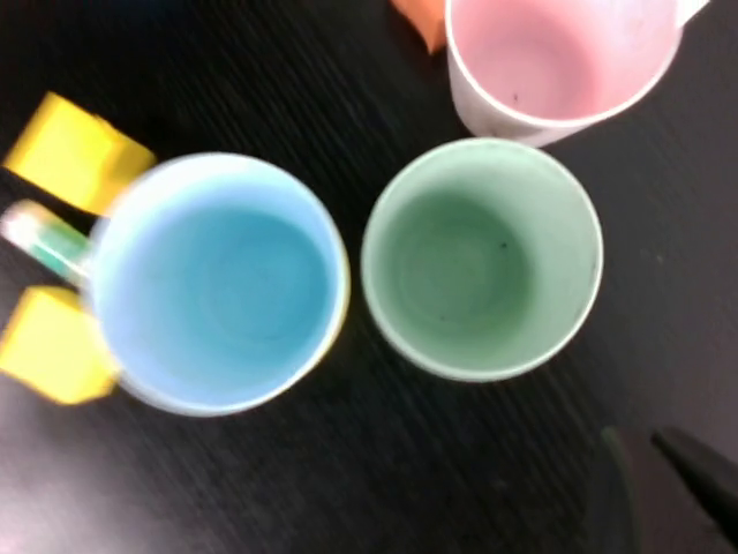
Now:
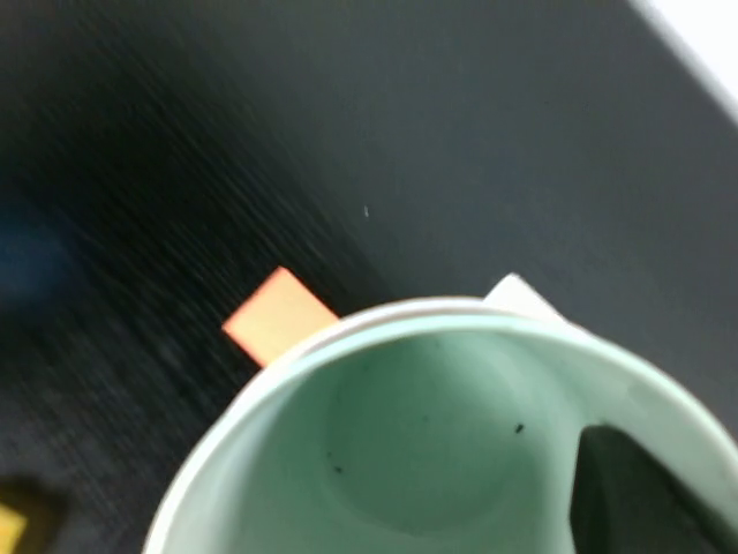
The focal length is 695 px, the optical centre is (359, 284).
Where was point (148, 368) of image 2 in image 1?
[256, 27]
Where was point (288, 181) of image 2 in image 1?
out of view
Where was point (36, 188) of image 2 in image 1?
out of view
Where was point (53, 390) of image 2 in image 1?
[157, 42]
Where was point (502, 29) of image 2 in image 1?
out of view
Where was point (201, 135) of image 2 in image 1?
out of view
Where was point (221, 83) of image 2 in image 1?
out of view
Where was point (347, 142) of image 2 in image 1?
out of view
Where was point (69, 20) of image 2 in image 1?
out of view
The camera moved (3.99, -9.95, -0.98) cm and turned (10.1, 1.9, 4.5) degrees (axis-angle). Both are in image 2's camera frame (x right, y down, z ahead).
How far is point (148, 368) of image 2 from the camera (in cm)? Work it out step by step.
In image 1: (256, 27)
Lens distortion: small
Corrected for the turn = (256, 27) rotated by (-10.1, -1.9, -4.5) degrees = (223, 167)
Parallax in y = 167 − 368 = -201 px
Pixels from centre = 167 − 284 = -117 px
Depth = (focal length × move down − pixels from centre × move ahead) ÷ parallax = (695 × (-9.95) − (-117) × (-0.98)) ÷ (-201) = (-6915.25 − 114.66) ÷ (-201) = -7029.91 ÷ (-201) = 35.0 cm
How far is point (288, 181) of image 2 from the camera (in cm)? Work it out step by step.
In image 1: out of view, so can't triangulate
Depth by eye ≈ 37.0 cm
